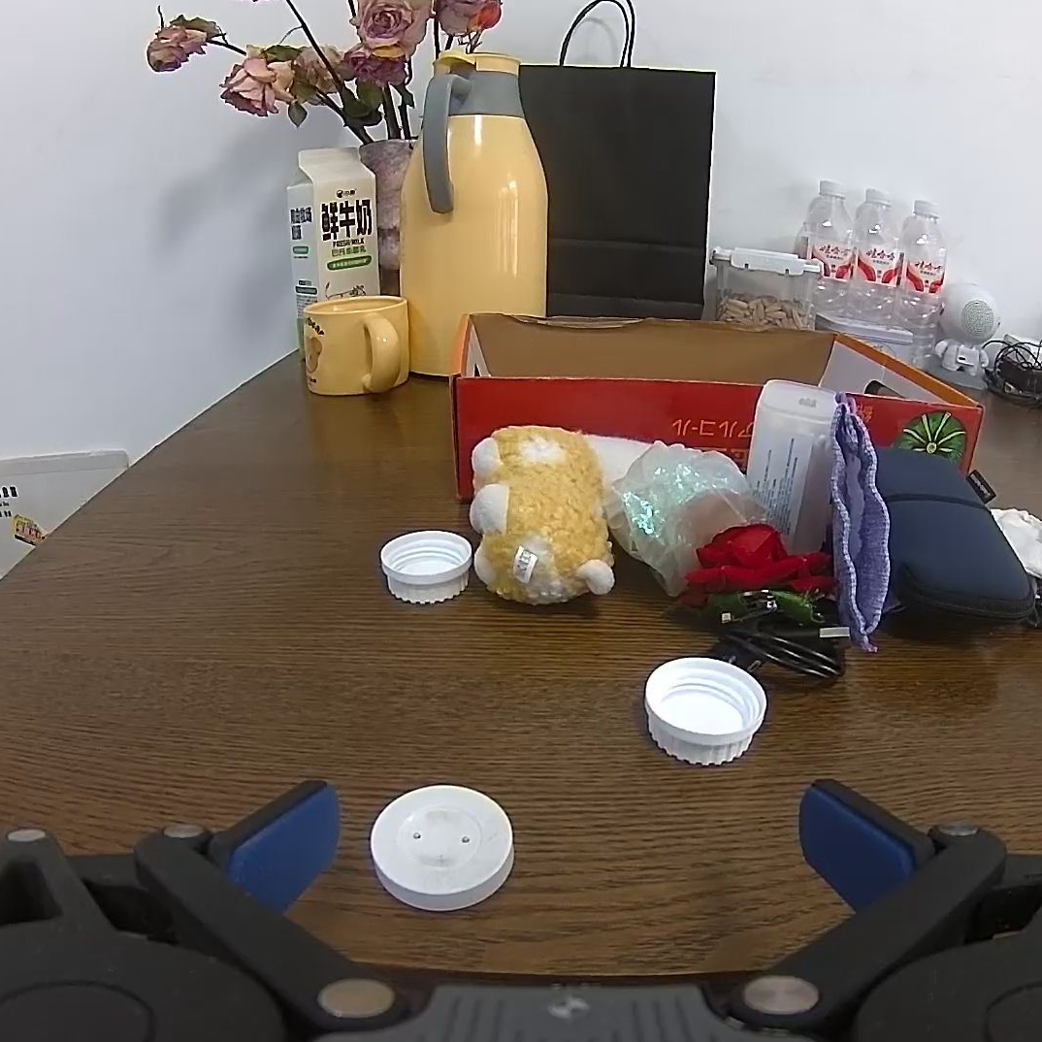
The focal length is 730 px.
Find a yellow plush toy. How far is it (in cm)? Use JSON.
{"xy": [536, 509], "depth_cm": 28.3}
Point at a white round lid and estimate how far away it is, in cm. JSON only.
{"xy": [439, 842], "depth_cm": 19.2}
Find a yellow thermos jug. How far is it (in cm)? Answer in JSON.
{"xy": [476, 199], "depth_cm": 54.8}
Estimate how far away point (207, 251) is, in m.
0.786
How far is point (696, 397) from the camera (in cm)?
37.2
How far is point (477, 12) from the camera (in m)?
0.477
